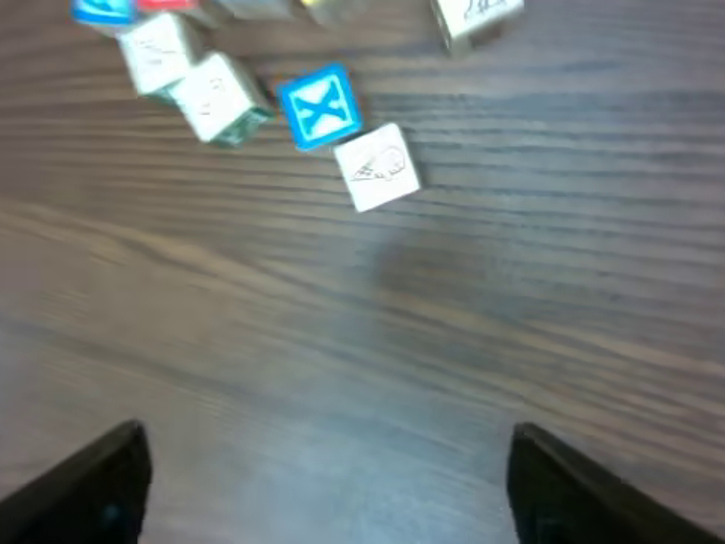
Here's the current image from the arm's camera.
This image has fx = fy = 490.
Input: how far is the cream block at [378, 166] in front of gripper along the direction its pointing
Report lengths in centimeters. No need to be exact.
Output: 14 cm more.
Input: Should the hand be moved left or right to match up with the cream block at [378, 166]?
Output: Confirmed: right.
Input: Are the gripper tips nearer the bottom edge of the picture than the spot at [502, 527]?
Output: No.
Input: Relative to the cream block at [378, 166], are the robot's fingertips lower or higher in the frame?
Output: The robot's fingertips are lower in the frame.
